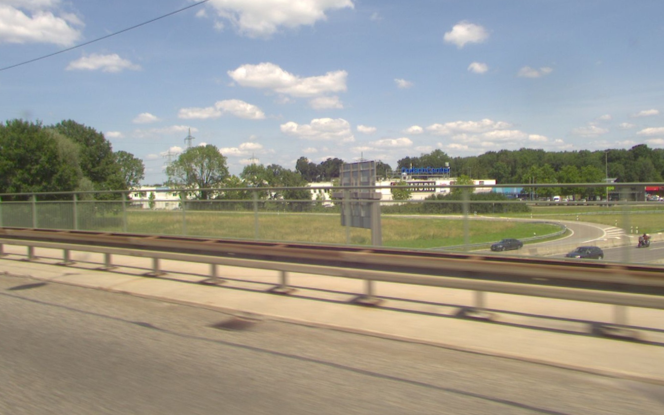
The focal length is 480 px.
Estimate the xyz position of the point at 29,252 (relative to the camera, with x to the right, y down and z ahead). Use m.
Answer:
(-6.33, 0.90, 10.06)

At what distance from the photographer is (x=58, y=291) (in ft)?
24.1

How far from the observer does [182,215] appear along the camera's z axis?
12376 millimetres

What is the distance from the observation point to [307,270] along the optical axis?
19.7ft

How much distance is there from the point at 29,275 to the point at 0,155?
6573cm

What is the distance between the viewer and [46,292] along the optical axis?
7250mm

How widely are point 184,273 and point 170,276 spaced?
337 mm

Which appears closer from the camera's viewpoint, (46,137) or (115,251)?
(115,251)

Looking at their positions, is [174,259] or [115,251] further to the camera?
[115,251]

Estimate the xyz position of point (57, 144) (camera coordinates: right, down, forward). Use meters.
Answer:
(-37.74, -8.29, 65.61)

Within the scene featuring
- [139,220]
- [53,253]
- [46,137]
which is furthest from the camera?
[46,137]

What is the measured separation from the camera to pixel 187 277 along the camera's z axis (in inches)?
313

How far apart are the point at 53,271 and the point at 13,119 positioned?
70519 millimetres

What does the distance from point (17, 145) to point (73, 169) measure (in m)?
9.53

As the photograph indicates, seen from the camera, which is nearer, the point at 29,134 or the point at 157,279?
the point at 157,279

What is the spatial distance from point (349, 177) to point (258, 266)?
26.0 m

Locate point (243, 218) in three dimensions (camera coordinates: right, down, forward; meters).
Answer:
(-2.12, 0.23, 11.46)

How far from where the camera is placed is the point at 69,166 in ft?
231

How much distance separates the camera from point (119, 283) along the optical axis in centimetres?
751

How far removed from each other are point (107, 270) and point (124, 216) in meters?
5.50

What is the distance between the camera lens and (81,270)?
8.74 metres

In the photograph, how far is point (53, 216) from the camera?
51.7ft

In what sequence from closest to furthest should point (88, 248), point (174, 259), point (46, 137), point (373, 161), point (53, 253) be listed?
point (174, 259) → point (88, 248) → point (53, 253) → point (373, 161) → point (46, 137)
